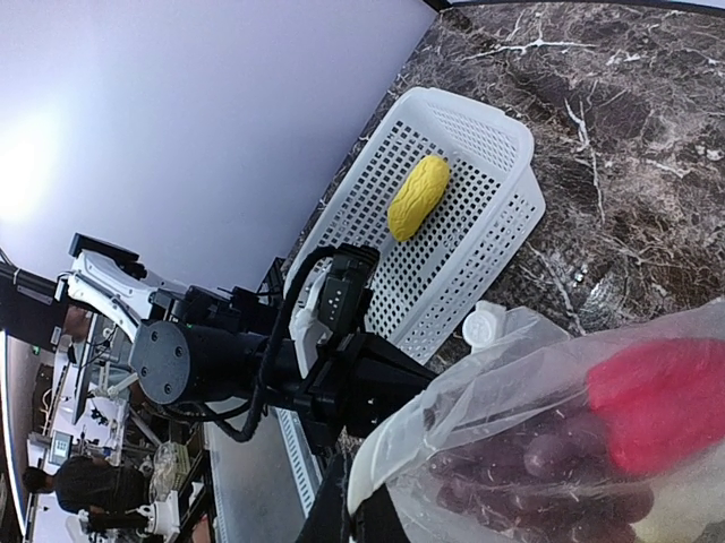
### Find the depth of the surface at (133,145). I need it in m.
0.689m

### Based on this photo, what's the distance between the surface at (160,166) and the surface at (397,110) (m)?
0.530m

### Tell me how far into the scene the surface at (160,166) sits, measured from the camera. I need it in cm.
73.1cm

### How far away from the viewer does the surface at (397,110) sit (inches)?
18.6in

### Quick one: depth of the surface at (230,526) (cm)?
68.7cm

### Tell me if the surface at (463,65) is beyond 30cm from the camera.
Yes

